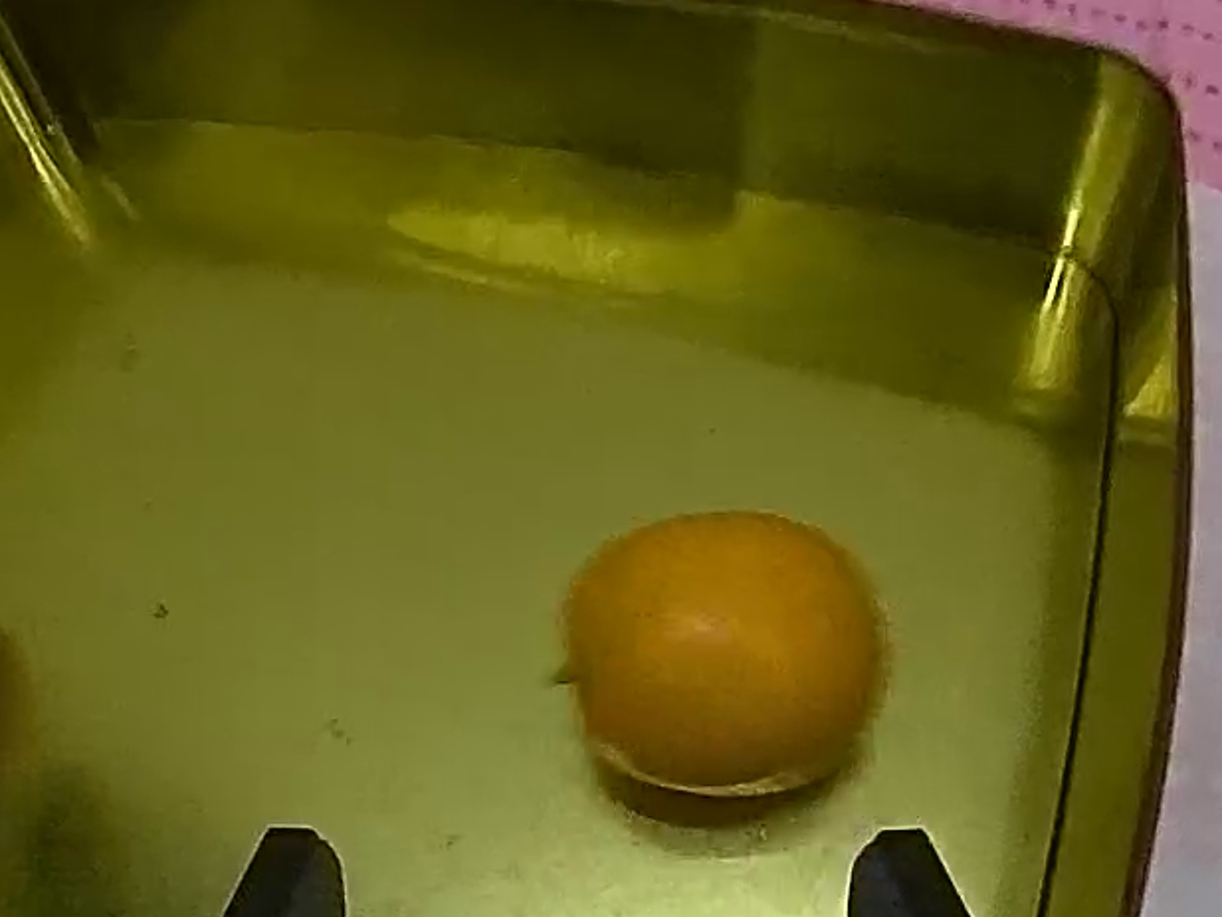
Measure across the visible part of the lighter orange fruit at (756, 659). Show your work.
Real span: about 4.0 cm
Opposite edges: (569, 689), (886, 640)
Span in pixels = sqrt((886 - 569)^2 + (689 - 640)^2) = 321 px
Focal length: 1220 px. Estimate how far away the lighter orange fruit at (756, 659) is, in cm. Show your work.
Distance = focal length * real span / span in pixels = 1220 * 4.0 / 321 = 15.2 cm
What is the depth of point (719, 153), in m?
0.207
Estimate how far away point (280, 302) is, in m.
0.215
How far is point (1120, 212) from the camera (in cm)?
17.5
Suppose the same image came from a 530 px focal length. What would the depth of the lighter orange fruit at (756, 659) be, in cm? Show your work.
Distance = focal length * real span / span in pixels = 530 * 4.0 / 321 = 6.6 cm
